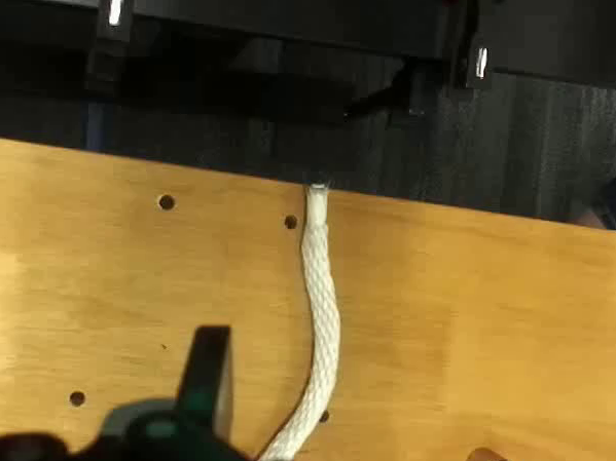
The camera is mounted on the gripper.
> hey which is further back, the point at (565, 374) or the point at (91, 192)
Return JSON.
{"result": "point at (565, 374)"}
> Which is nearest the camera out of the point at (479, 165) and the point at (177, 266)? Return JSON.
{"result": "point at (177, 266)"}
> I want to know how far the point at (350, 135) is from the camera. In centimeters, please. Return JSON.
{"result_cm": 127.3}
> Give me the range from the camera to the point at (512, 167). In centimeters, please. Return JSON.
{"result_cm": 134.7}
> the depth at the point at (273, 234)? In centimeters, please. Return JSON.
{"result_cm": 48.7}
> how far between the point at (177, 266) and the point at (273, 234)
In centimeters, please. Return JSON.
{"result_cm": 6.4}
> The point at (565, 374) to the point at (512, 167), how far? In centimeters, please. Return JSON.
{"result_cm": 85.2}
